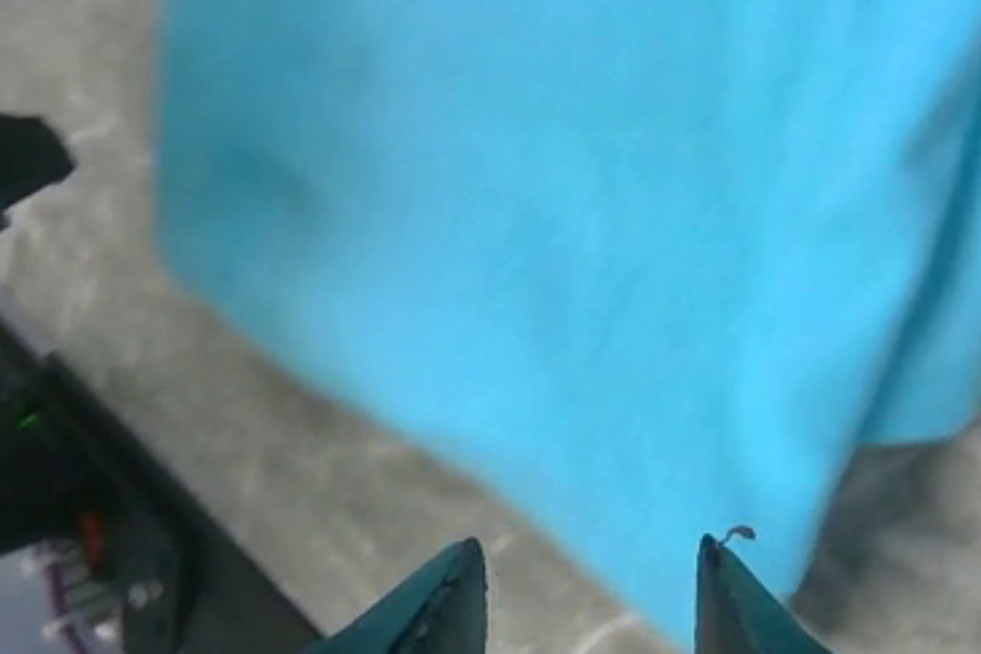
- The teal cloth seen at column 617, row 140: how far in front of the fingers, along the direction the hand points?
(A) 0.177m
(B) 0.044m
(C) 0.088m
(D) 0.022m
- C
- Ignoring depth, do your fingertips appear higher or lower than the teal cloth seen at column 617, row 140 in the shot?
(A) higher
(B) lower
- B
